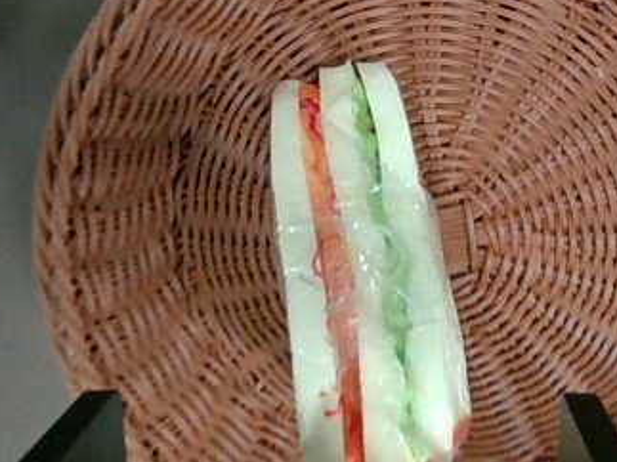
How much more forward travel do the fingers need to be level with the sandwich located at x=363, y=279? A rough figure will do.
=> 6 cm
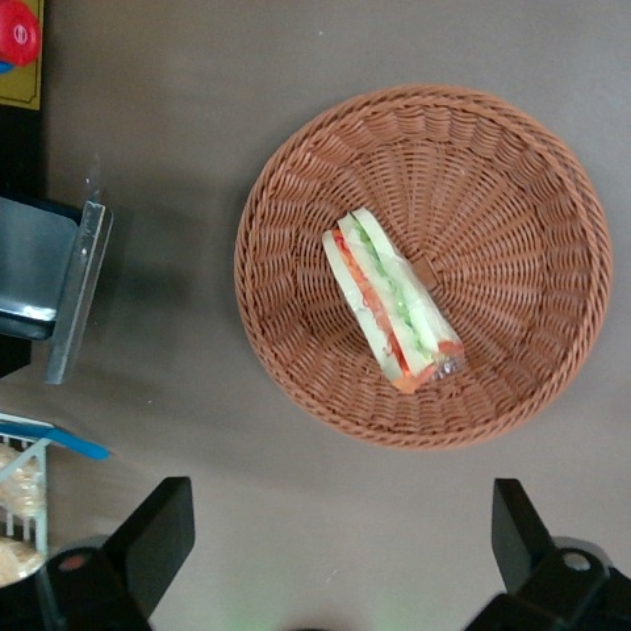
How much more forward travel do the fingers need to be level with the sandwich located at x=395, y=317? A rough figure will do.
=> 20 cm
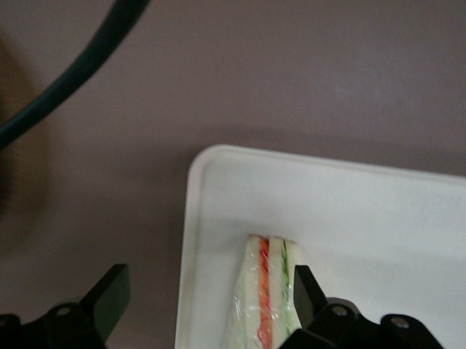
How much more forward travel do the fingers need to be level with the sandwich located at x=266, y=291? A rough figure will do.
=> 7 cm
